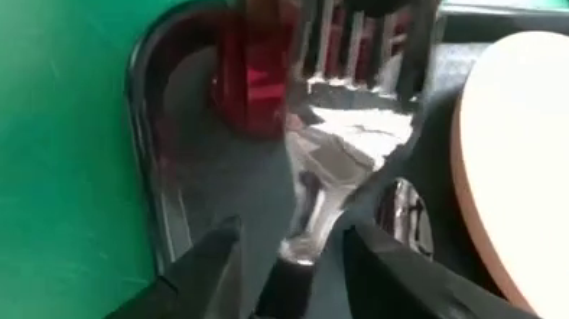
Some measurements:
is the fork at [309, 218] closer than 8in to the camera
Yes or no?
Yes
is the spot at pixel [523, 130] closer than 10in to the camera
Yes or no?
No
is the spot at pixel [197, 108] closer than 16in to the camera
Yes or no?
Yes
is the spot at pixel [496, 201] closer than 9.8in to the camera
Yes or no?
No
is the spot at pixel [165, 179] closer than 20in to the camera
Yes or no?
Yes
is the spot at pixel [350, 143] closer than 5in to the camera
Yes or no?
Yes
